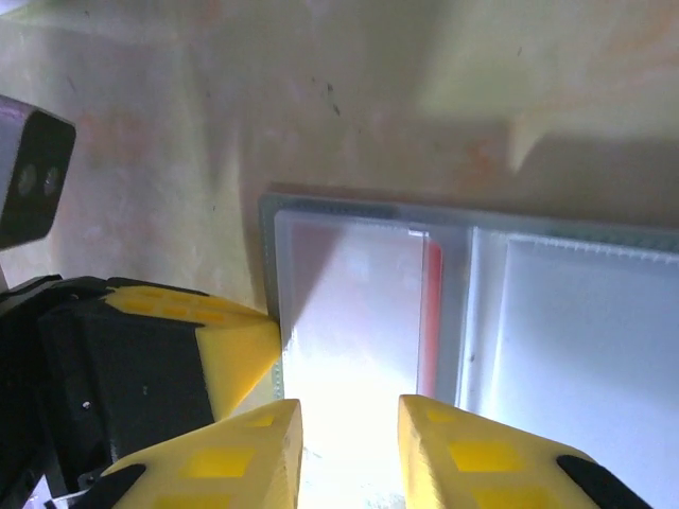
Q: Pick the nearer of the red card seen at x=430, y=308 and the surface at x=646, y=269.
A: Going with the surface at x=646, y=269.
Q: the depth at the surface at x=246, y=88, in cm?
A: Close to 15.5 cm.
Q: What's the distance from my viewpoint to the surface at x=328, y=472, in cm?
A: Its depth is about 17.9 cm.
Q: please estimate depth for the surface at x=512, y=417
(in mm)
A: It's roughly 113 mm from the lens.
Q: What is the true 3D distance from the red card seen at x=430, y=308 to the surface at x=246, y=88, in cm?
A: That's roughly 10.6 cm.
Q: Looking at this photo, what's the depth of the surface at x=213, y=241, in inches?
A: Roughly 7.5 in from the viewpoint.
